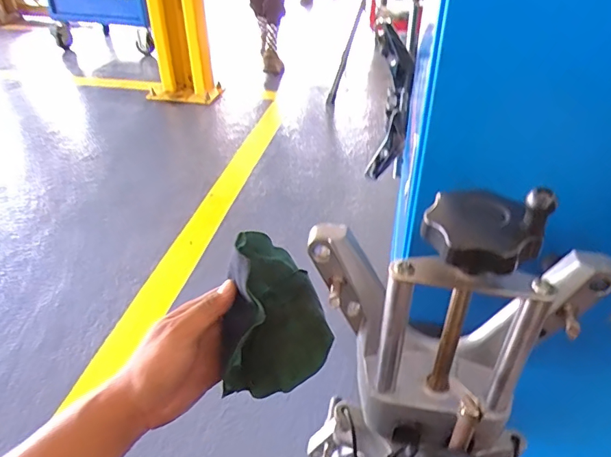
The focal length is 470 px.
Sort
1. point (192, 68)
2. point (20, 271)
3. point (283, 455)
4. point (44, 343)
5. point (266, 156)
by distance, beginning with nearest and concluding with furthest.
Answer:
point (283, 455)
point (44, 343)
point (20, 271)
point (266, 156)
point (192, 68)

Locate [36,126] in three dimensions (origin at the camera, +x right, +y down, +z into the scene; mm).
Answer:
(-1310, -495, 2295)

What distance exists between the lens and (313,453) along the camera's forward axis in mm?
602

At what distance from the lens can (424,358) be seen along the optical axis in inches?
16.79

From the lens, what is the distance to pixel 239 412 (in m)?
0.988

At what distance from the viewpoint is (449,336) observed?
362 millimetres

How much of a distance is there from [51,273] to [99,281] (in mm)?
147

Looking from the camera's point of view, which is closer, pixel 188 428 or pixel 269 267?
pixel 269 267

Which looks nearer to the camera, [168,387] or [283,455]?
[168,387]

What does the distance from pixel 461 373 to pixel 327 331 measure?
0.402 ft

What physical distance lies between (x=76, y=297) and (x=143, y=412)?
103.5cm

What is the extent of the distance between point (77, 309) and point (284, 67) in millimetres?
1802

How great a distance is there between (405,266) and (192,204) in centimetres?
142.5

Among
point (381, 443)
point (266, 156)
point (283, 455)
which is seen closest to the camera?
point (381, 443)

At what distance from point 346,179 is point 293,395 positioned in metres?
0.847

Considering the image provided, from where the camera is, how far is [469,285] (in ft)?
1.056

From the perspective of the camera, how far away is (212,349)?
441 mm

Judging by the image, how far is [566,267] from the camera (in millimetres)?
372

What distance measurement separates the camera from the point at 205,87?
2.377 m

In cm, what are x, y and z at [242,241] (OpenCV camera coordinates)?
(-5.6, 1.1, 42.0)

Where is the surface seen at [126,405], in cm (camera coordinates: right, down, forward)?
(-14.1, 14.0, 37.2)

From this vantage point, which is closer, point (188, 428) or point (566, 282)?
point (566, 282)

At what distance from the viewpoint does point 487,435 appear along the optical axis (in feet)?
1.295
